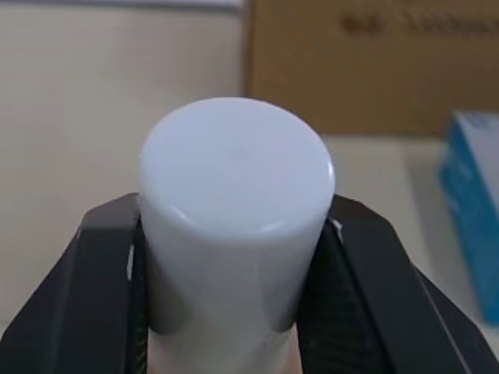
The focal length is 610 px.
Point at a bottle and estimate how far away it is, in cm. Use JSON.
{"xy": [235, 235], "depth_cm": 6.9}
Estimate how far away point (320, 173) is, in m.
0.076
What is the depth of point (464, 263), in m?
0.310
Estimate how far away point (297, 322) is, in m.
0.088
